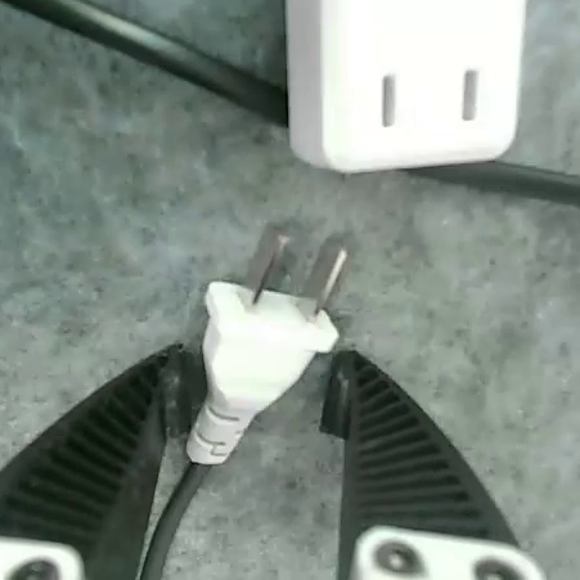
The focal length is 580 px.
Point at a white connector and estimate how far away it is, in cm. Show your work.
Location: (405, 49)
Endpoints: (288, 67), (520, 67)
Size in the image = 520 - 288 = 232 px
Physical size ~ 3.2 cm
Depth = focal length * physical size / size in the image = 580 * 3.2 / 232 = 8.0 cm
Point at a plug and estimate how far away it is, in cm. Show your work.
Location: (266, 335)
Endpoints: (204, 342), (312, 356)
Size in the image = sqrt((312 - 204)**2 + (356 - 342)**2) = 109 px
Physical size ~ 2.0 cm
Depth = focal length * physical size / size in the image = 580 * 2.0 / 109 = 10.6 cm
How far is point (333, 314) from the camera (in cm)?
11.5
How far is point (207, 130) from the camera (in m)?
0.102
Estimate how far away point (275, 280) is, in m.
0.112
